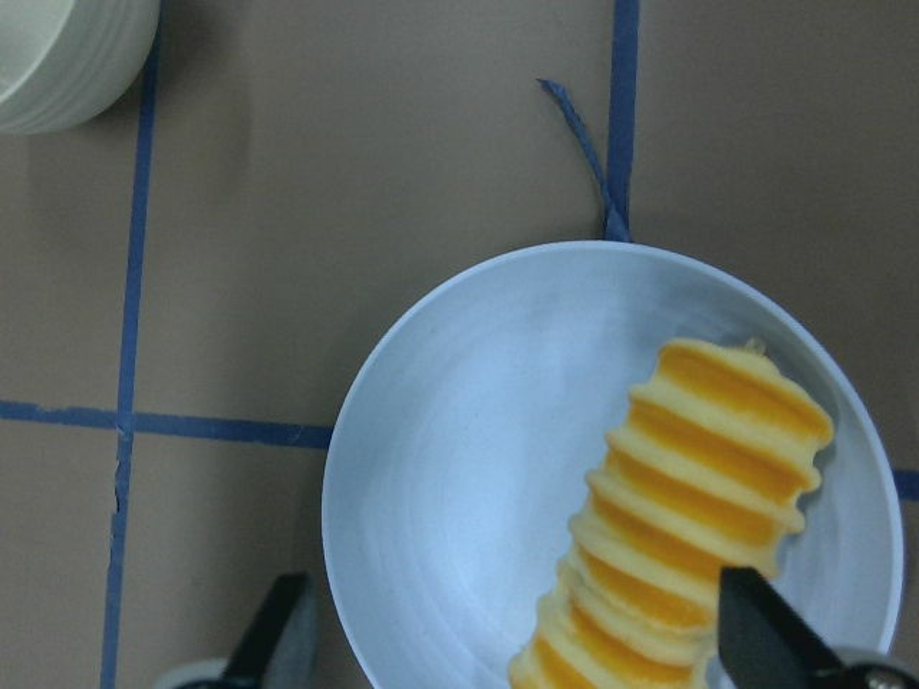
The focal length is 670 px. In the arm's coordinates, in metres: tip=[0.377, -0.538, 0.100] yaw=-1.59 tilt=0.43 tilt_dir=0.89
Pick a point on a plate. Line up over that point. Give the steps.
Plate: at (477, 415)
Spot straight below the gripper: (567, 543)
Error right in the picture ≈ -0.041 m
Error up in the picture ≈ 0.045 m
Picture right, in the arm's axes = (cos(yaw), sin(yaw)) = (cos(-1.59), sin(-1.59)) = (-0.019, -1.000)
Picture up, in the arm's axes = (-sin(yaw), cos(yaw)) = (1.000, -0.019)
Move = error right × picture right + error up × picture up = -0.041 × (-0.019, -1.000) + 0.045 × (1.000, -0.019) = (0.046, 0.040) m
Goal = tip + move = (0.377, -0.538) + (0.046, 0.040) = (0.423, -0.498) m
Distance to move = √(0.046² + 0.040²) = 0.061 m
Lined up to begin with (within 0.02 m)? 0.061 ≥ 0.02, so no
